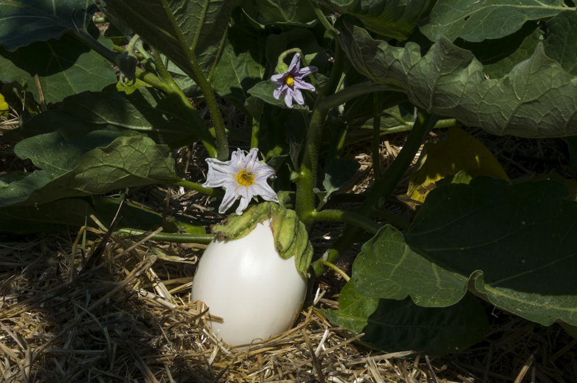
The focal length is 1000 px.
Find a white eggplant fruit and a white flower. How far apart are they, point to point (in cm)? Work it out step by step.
White eggplant fruit: pixel (253, 276), depth ≈ 74.1 cm
White flower: pixel (240, 179), depth ≈ 75.9 cm
Offset across the image ≈ 7.3 cm
Depth offset = 75.9 − 74.1 = 1.8 cm
Straight-line distance = √(offset across the image² + depth offset²) = √(7.3² + 1.8²) = 7.5 cm
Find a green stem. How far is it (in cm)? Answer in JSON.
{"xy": [314, 146], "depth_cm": 76.8}
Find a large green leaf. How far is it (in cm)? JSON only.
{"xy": [118, 116], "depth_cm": 84.0}
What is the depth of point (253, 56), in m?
0.873
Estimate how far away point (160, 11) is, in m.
0.742
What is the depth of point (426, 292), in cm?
68.4
